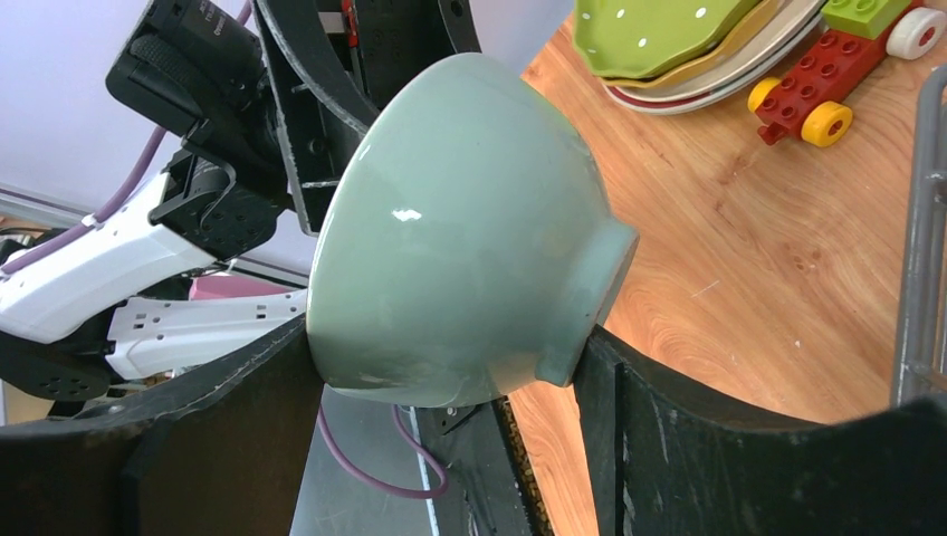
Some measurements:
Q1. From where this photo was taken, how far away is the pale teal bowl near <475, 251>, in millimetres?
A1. Estimated at 112 millimetres.

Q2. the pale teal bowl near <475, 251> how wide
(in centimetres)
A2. 7.1 centimetres

